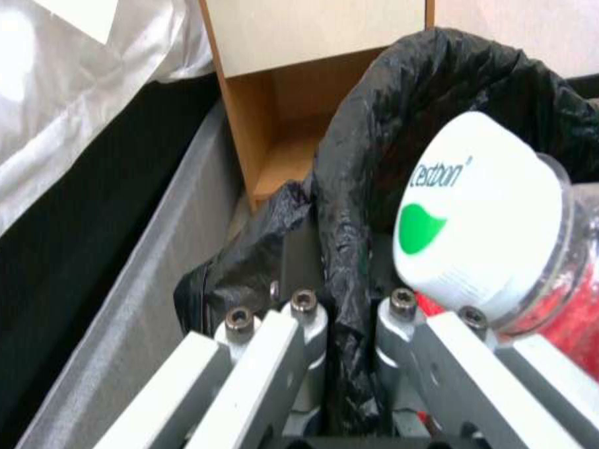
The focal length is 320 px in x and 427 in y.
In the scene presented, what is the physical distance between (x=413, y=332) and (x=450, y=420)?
18mm

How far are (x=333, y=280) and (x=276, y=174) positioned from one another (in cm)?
70.1

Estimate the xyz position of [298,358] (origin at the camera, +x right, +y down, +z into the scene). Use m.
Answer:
(0.000, 0.026, 0.083)

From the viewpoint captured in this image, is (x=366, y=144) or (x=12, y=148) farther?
(x=12, y=148)

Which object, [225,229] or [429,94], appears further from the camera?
[225,229]

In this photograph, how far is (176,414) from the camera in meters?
0.065

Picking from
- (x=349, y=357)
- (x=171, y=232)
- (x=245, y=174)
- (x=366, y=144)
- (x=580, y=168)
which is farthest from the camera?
(x=245, y=174)

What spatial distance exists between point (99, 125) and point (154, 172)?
0.171 meters

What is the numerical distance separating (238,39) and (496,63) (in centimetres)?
50.7

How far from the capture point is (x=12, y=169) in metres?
0.283

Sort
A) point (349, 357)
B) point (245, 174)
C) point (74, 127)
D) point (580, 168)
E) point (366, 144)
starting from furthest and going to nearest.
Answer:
point (245, 174), point (74, 127), point (580, 168), point (366, 144), point (349, 357)

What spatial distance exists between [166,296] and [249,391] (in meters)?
0.484

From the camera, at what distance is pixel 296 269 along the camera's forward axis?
0.349 ft

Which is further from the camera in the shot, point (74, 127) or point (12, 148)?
point (74, 127)

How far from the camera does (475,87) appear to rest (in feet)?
0.517

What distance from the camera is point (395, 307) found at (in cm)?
9.1

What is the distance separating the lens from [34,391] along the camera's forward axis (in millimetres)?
343

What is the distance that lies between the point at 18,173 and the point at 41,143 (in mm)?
32

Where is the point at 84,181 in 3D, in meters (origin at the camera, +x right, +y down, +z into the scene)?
(-0.269, -0.040, 0.401)

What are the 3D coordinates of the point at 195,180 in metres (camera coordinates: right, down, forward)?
(-0.197, -0.062, 0.609)

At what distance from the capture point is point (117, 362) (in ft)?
1.323

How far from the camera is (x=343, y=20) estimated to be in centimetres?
53.3

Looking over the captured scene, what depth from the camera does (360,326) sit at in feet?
0.297
